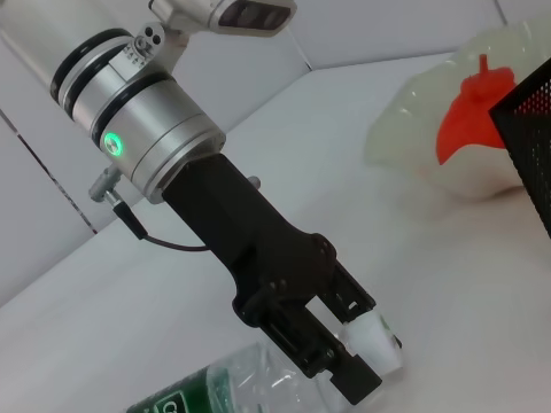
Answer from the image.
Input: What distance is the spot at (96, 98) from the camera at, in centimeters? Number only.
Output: 35.9
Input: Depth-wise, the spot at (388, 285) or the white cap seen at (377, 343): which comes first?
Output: white cap seen at (377, 343)
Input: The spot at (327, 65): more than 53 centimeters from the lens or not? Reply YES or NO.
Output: YES
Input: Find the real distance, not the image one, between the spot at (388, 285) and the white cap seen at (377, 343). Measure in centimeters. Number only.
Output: 11.6
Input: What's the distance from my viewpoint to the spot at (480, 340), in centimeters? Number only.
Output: 37.5
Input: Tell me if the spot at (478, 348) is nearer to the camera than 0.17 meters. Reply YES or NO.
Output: NO
